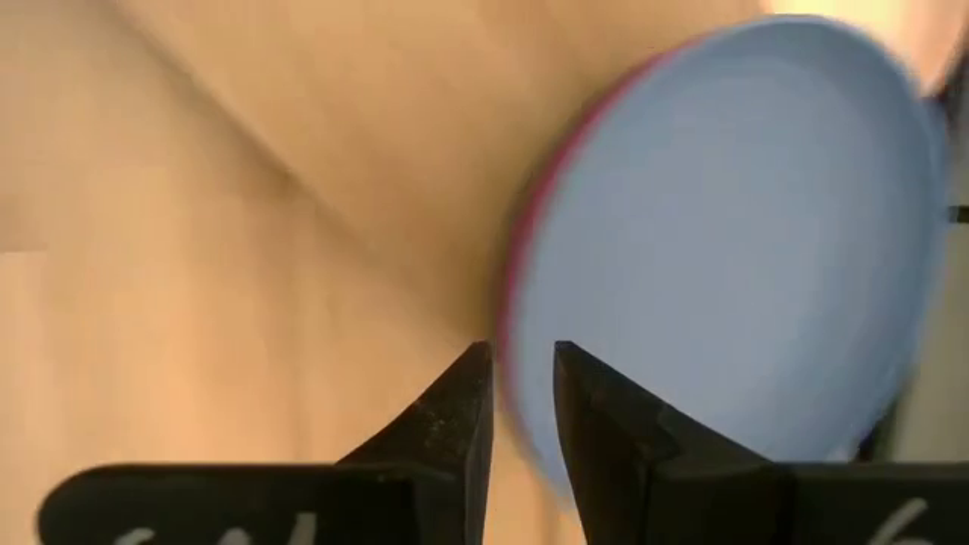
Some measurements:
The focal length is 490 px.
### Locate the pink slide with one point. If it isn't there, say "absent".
absent

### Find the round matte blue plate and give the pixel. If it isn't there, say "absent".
(727, 244)

